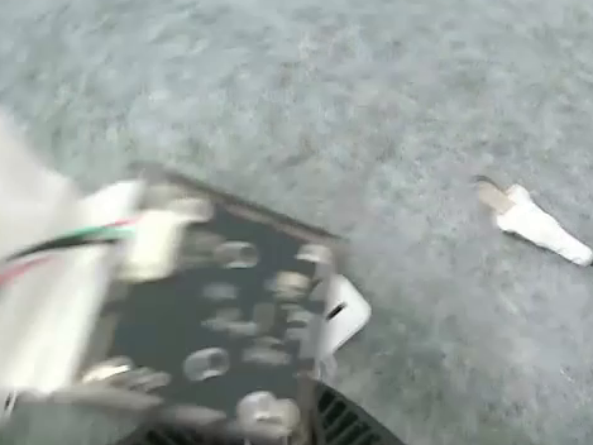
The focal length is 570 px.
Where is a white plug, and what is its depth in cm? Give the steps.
Pixel: (517, 215)
Endpoints: (479, 178), (571, 262)
Size in the image = sqrt((571 - 479)^2 + (262 - 178)^2) = 125 px
Physical size ≈ 4.8 cm
Distance from the camera = focal length * physical size / size in the image = 570 * 4.8 / 125 = 21.9 cm
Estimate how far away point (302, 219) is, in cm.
22.7
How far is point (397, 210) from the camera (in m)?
0.229
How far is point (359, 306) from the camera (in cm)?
21.8
